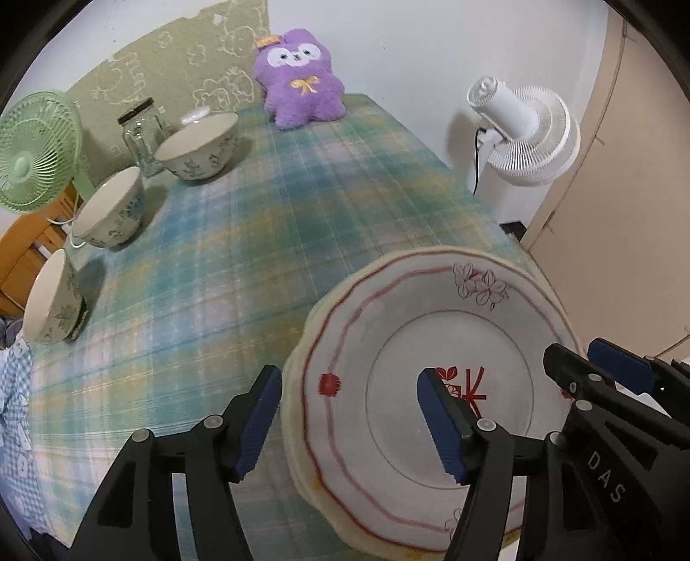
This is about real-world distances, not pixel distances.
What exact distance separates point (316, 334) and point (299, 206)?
0.559 feet

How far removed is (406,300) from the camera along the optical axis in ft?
0.52

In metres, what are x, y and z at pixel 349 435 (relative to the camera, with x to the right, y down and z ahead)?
(0.001, 0.067, 0.120)

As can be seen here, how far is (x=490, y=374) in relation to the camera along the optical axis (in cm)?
15.0

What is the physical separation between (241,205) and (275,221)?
58mm

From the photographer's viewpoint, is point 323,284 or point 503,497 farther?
point 323,284

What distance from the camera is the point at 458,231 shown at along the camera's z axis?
0.792ft

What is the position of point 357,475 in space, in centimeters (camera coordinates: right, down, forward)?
(0.5, 8.4, 10.8)

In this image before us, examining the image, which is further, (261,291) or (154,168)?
(154,168)

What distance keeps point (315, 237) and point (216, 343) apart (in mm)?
130

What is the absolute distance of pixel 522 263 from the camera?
0.22 m

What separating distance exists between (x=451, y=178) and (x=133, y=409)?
0.42 m

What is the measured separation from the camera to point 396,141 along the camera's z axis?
0.33 m

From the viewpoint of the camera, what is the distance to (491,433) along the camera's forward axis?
6.8 centimetres

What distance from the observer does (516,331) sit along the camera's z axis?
0.504 feet

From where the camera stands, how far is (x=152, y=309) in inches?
8.38

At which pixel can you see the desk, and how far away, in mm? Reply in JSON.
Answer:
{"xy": [259, 242], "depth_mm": 244}

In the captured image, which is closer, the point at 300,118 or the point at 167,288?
the point at 167,288

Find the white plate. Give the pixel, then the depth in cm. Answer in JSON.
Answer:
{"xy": [399, 360], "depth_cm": 15.6}
